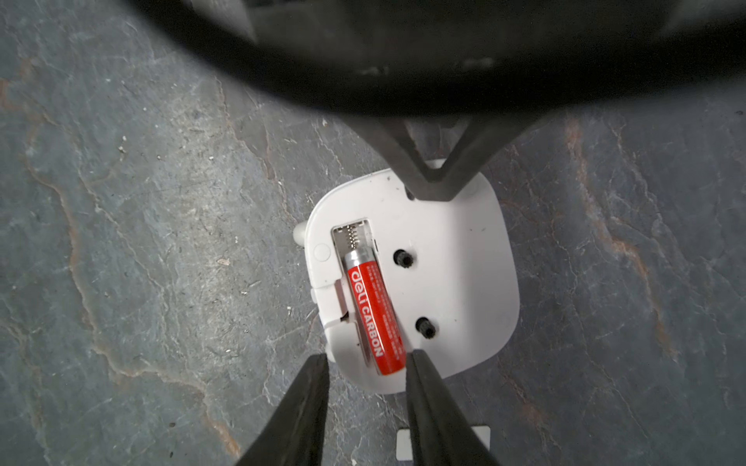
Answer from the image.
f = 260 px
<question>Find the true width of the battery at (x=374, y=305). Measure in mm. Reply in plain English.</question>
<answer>The breadth of the battery at (x=374, y=305) is about 14 millimeters.</answer>
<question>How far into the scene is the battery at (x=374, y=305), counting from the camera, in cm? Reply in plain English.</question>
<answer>In this image, the depth of the battery at (x=374, y=305) is roughly 10.6 centimeters.</answer>
